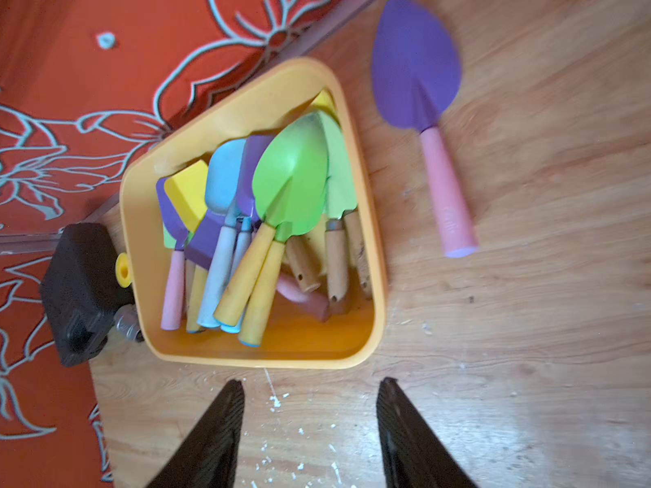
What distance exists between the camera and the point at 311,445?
340 millimetres

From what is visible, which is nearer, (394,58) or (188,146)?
(394,58)

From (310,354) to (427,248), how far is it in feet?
0.464

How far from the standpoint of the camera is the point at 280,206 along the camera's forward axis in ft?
0.928

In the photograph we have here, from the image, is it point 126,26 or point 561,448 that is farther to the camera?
point 126,26

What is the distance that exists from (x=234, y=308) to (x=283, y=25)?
29.8 centimetres

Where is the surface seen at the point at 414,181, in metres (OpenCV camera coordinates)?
(0.083, -0.055, 0.260)

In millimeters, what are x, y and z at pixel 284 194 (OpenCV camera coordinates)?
(-43, -49, 281)

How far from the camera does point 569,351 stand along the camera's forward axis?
219 mm

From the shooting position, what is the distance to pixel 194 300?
36.3cm

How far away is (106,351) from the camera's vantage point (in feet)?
1.914

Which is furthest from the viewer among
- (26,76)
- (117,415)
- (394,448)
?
(117,415)

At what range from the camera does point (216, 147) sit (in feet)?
1.065

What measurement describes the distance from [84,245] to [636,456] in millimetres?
743

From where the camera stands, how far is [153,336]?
376 millimetres

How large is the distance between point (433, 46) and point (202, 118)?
23.6 cm

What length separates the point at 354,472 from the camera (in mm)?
316

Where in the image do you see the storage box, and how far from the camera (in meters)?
(267, 359), 0.270 meters
